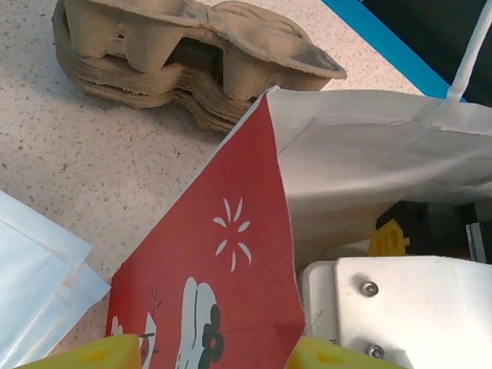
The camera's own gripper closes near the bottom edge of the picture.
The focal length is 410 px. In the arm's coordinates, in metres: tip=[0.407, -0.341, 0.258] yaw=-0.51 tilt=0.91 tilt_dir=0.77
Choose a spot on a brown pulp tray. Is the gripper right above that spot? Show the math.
Brown pulp tray: at (137, 43)
Going straight down, the gripper lands at: (103, 364)
Gap right in the image ≈ -0.010 m, ignoring height (the point only appears right of the landing spot because of the viewpoint)
Gap up in the image ≈ 0.197 m
Image right, in the arm's axes = (cos(yaw), sin(yaw)) = (cos(-0.51), sin(-0.51)) = (0.873, -0.488)
Image up, in the arm's axes = (-sin(yaw), cos(yaw)) = (0.488, 0.873)
Move = gap right × image right + gap up × image up = -0.010 × (0.873, -0.488) + 0.197 × (0.488, 0.873) = (0.087, 0.177) m
Target = tip + move = (0.407, -0.341) + (0.087, 0.177) = (0.494, -0.164) m
Length of the move = √(0.087² + 0.177²) = 0.197 m
Lined up (within 0.02 m)? 0.197 ≥ 0.02, so no
